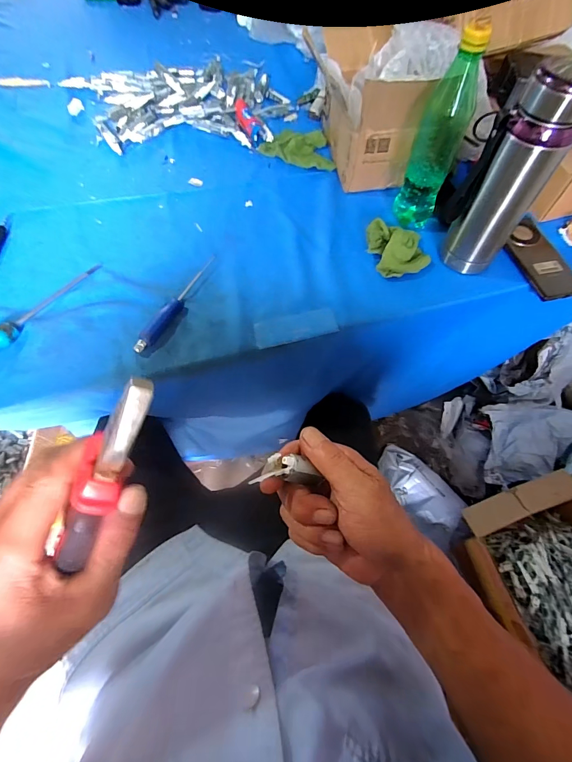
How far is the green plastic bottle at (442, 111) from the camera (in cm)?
50.8
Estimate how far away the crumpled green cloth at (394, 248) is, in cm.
54.7
